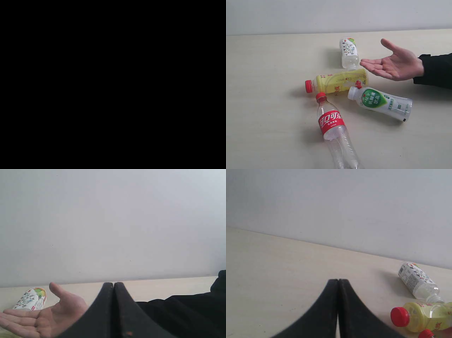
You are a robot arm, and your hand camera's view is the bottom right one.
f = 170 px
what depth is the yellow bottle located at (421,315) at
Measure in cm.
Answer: Depth: 34.5 centimeters.
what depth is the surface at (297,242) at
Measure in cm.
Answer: Depth: 66.8 centimeters.
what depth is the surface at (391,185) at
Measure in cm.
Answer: Depth: 62.2 centimeters.
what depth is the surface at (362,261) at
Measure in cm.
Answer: Depth: 65.2 centimeters.
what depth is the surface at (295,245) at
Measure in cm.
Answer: Depth: 64.4 centimeters.
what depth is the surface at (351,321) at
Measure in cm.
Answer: Depth: 6.8 centimeters.
